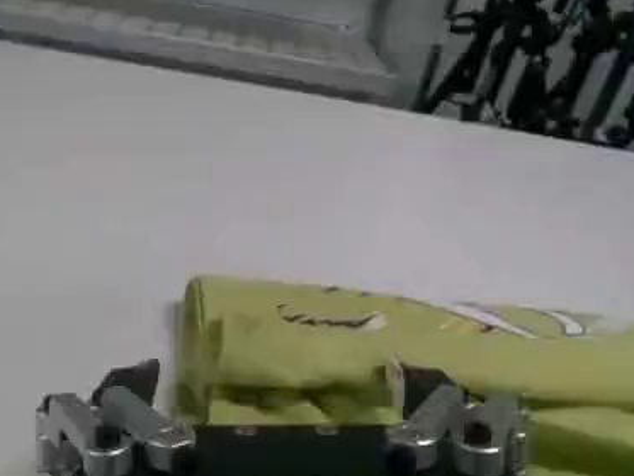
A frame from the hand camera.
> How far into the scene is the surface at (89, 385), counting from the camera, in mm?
217 mm
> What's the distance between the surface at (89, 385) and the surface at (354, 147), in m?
0.360 m
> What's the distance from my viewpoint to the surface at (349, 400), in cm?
24.1 cm
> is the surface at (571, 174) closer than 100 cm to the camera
Yes
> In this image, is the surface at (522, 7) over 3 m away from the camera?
No
